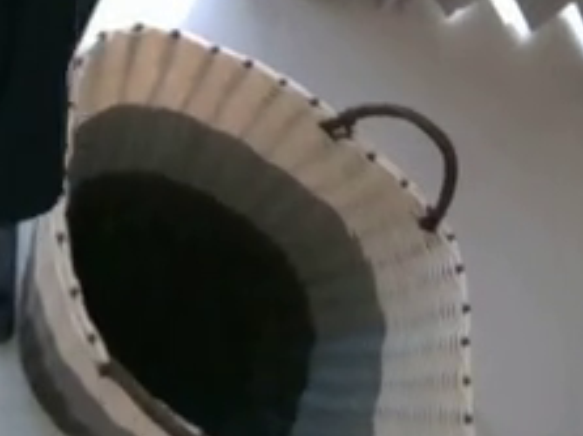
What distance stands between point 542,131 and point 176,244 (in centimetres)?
80.0

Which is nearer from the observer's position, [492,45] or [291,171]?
[291,171]

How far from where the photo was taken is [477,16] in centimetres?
150.3

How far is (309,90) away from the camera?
1325 millimetres

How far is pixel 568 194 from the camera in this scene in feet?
5.002

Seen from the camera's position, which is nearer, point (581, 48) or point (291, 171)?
point (291, 171)

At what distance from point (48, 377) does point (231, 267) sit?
243 millimetres

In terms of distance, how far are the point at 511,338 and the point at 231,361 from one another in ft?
1.934

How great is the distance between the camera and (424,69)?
4.678 feet

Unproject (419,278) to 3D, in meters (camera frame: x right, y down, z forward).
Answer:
(0.124, 0.057, 0.853)

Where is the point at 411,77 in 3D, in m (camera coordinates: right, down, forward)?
(0.200, -0.238, 1.413)

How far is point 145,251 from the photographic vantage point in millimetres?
995

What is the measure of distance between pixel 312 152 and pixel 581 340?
81.9 centimetres

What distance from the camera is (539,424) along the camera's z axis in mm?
1414

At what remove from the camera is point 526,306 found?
144.4 cm

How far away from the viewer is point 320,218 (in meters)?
0.947

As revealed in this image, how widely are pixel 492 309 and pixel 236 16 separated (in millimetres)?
629

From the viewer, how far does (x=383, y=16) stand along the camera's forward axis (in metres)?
1.409

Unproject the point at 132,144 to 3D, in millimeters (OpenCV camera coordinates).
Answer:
(-172, -79, 898)

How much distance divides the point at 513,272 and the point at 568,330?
137mm
